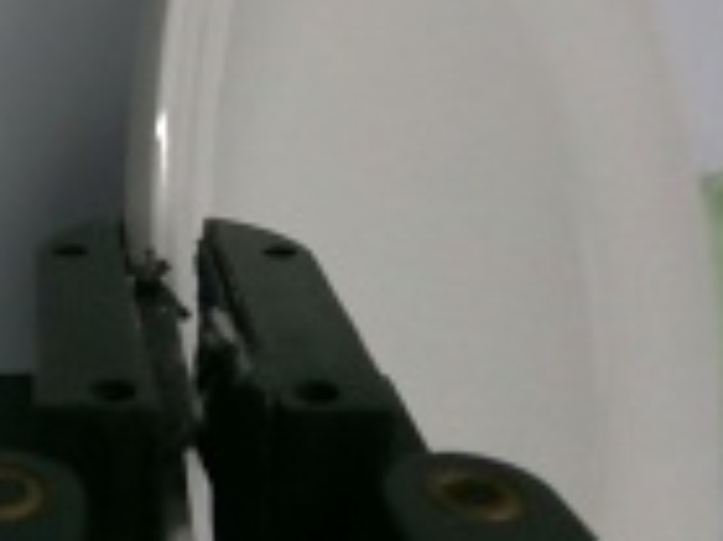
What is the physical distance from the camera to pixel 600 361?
9.28 inches

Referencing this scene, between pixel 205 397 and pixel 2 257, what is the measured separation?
0.049 meters

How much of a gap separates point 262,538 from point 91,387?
16mm

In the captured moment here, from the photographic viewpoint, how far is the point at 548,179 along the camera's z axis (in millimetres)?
233

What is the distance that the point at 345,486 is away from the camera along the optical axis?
81 mm

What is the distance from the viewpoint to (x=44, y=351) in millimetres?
84

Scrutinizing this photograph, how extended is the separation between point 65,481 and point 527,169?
0.559ft

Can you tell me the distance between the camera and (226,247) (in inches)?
4.29

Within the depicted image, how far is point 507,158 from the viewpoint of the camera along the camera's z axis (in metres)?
0.223

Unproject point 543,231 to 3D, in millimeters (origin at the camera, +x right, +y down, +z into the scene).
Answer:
(33, -8, 229)

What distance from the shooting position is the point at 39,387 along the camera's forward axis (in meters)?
0.078

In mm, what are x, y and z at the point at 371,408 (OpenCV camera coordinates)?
(0, 9, 81)

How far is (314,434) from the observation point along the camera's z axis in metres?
0.079

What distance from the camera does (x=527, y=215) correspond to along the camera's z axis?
0.226 m

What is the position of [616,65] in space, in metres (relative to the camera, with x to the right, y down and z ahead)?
(0.049, -0.042, 0.247)
